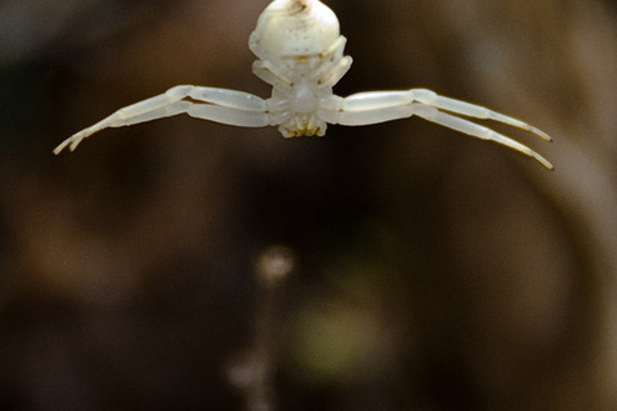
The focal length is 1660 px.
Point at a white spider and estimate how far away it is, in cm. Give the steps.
Position in the image: (309, 88)
Edges: (69, 136), (548, 136)
Size in pixels = 548 − 69 = 479 px
Physical size ≈ 2.3 cm
Distance from the camera = focal length × physical size ÷ size in pixels = 1660 × 2.3 ÷ 479 = 8.0 cm
